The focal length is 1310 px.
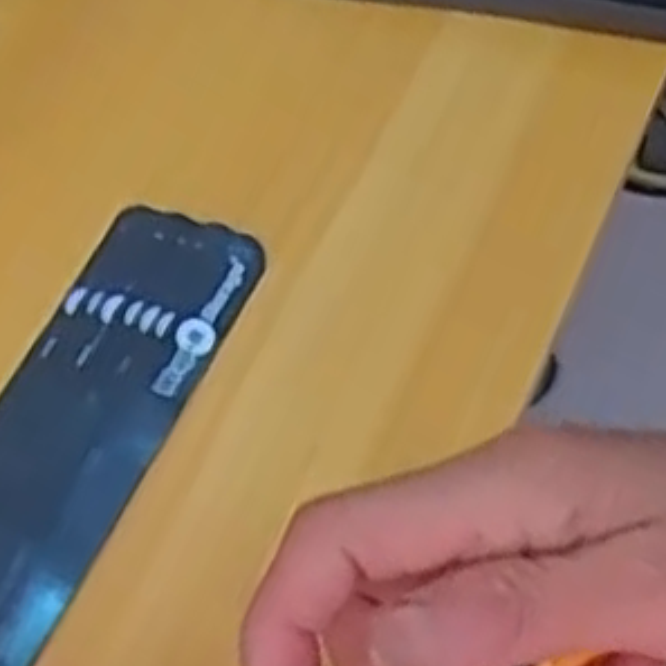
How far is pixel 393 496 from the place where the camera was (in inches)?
9.68

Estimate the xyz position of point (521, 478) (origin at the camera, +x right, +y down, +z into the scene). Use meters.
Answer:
(0.036, 0.027, 0.247)

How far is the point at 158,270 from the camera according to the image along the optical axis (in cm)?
48.7

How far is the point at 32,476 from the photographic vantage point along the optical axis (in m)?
0.464

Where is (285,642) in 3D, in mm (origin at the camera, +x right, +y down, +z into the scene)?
(-8, 56, 244)

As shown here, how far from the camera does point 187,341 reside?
474mm

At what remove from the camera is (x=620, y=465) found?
9.65 inches

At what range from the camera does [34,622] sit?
1.433 ft

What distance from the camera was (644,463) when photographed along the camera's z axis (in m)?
0.245

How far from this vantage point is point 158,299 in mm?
482

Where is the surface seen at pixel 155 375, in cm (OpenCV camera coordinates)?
(-6.1, 1.4, 46.9)

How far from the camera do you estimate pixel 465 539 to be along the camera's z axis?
247 mm
